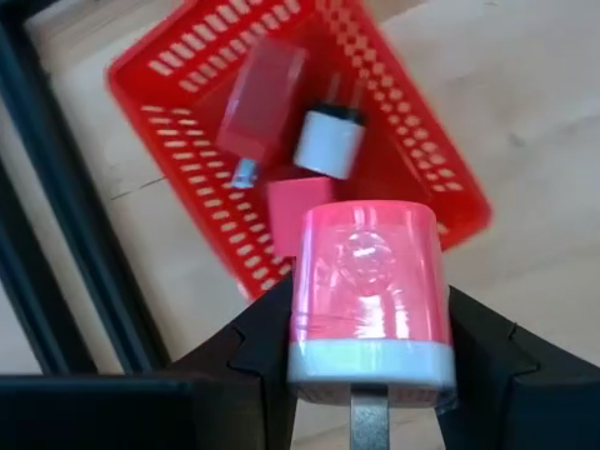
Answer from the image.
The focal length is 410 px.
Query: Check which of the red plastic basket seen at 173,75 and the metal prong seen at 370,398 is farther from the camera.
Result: the red plastic basket
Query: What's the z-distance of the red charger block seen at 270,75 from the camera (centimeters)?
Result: 18.4 cm
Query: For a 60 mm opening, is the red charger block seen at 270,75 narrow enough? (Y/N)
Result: Y
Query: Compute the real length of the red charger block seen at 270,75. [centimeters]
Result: 5.5 cm
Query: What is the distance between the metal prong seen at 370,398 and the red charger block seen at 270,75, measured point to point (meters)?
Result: 0.153 m
